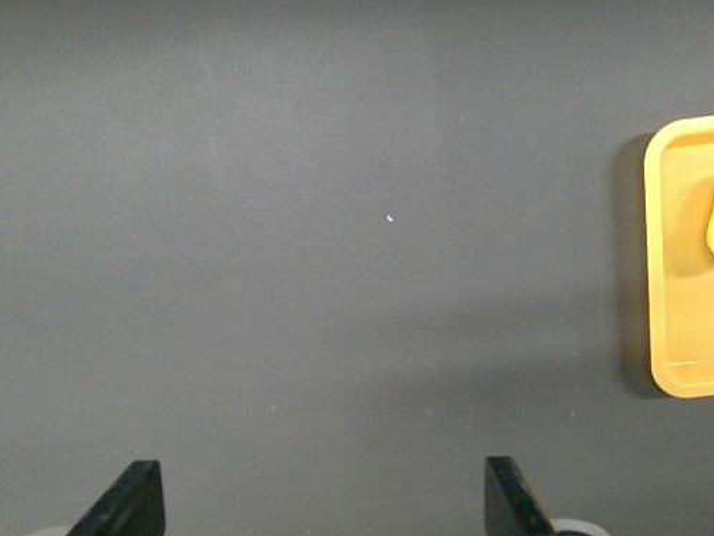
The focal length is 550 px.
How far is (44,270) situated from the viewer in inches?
21.69

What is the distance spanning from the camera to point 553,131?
52.3 cm

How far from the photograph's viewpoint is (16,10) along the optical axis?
52.0cm

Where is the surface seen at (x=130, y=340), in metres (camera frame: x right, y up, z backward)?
(-0.231, -0.074, -0.558)

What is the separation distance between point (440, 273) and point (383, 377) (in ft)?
0.394

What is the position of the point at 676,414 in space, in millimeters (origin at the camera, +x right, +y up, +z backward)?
(328, -151, -555)

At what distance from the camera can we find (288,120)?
0.527 m

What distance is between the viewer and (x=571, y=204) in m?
0.531

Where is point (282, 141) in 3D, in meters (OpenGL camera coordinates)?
(-0.071, 0.120, -0.530)

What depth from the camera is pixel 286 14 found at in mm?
515

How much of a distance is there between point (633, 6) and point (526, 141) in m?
0.152

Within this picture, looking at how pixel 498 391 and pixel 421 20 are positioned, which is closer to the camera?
pixel 421 20

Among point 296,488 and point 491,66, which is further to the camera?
point 296,488

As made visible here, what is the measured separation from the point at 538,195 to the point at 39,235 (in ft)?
1.612

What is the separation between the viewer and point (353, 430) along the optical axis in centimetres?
56.6

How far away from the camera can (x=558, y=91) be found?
51.8 cm

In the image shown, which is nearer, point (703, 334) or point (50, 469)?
point (703, 334)

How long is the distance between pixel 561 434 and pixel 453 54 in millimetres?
392

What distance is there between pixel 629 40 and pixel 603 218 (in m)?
0.164

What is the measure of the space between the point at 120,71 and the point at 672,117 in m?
0.522

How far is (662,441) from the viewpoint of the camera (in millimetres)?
559
